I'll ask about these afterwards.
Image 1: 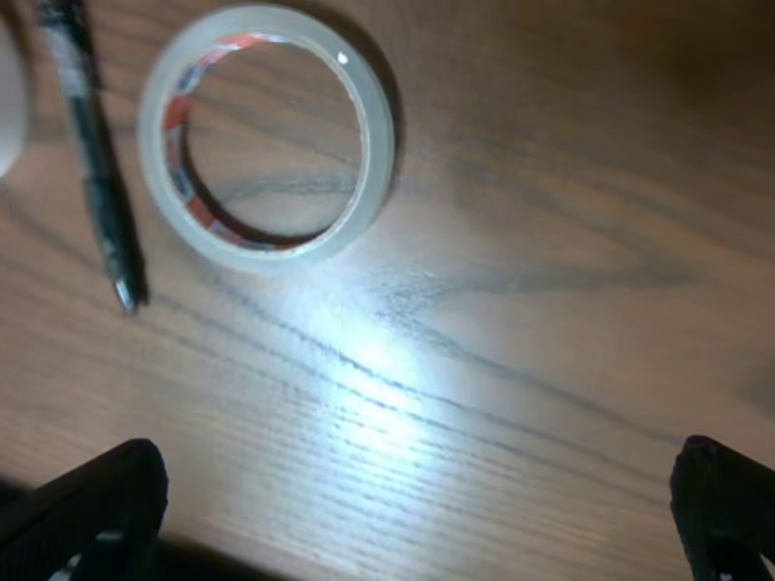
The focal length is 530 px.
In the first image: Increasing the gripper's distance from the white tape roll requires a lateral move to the right.
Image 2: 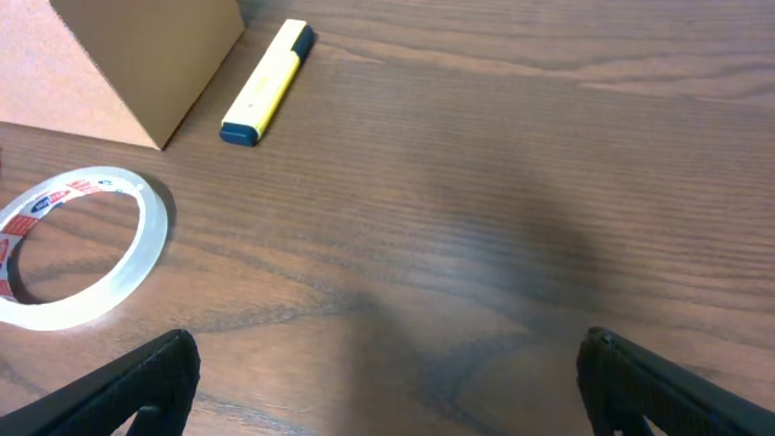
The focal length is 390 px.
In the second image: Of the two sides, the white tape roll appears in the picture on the left.
